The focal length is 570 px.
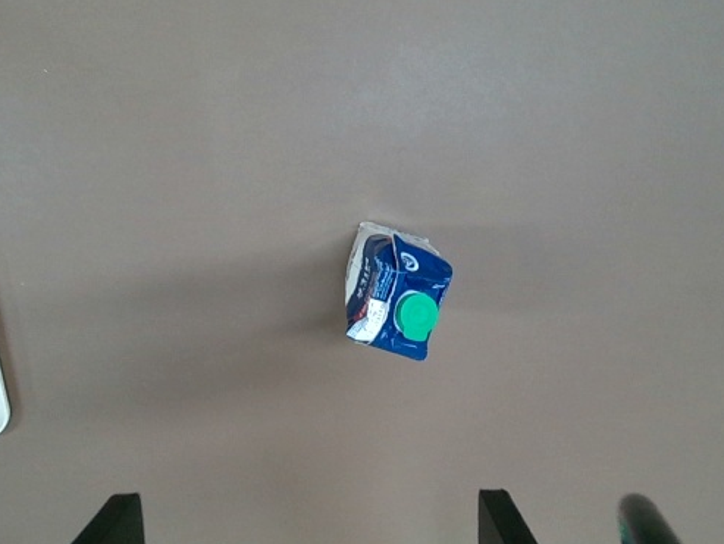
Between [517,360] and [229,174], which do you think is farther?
[517,360]

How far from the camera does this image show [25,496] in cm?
65.2

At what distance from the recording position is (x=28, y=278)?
0.605 metres

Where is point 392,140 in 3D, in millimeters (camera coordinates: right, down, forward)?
(31, -135, 592)

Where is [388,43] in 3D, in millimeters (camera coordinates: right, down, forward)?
(26, -227, 574)

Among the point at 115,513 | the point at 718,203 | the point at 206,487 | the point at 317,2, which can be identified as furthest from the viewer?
the point at 206,487

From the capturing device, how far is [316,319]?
2.048 feet

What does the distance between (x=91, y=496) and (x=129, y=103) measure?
1.484 feet

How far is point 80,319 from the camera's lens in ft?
2.019

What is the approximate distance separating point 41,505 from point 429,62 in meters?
0.669

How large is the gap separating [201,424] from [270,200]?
268 millimetres

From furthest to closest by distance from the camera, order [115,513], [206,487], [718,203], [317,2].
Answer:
[206,487]
[718,203]
[317,2]
[115,513]

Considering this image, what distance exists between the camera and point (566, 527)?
0.681 metres

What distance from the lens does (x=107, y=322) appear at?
617mm

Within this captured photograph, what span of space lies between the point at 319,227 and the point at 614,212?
0.315 m

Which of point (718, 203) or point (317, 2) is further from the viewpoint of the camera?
point (718, 203)

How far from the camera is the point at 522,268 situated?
62.1 cm

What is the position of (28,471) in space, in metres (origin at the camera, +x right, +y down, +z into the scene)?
(-0.393, 0.234, 0.646)

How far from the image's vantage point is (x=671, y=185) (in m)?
0.609

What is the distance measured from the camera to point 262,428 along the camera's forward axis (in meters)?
0.646

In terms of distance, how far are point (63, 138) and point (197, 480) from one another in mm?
405

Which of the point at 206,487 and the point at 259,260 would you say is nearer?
the point at 259,260

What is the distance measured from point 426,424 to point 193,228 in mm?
340
